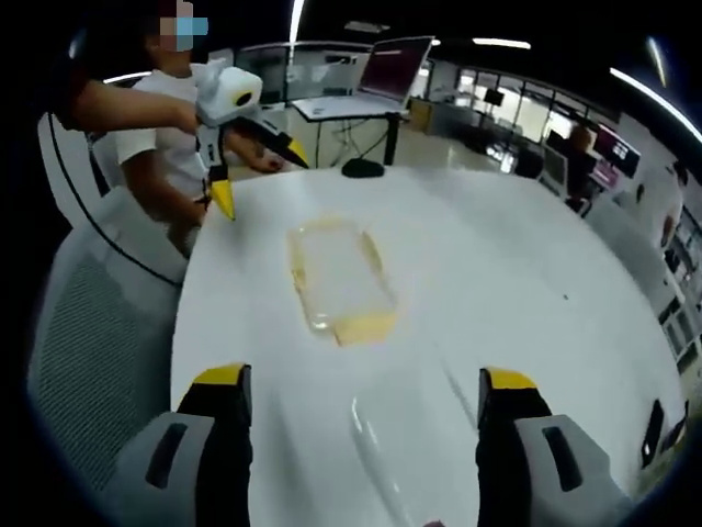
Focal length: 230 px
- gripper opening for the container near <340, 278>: 11 centimetres.
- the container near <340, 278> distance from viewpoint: 29 centimetres.
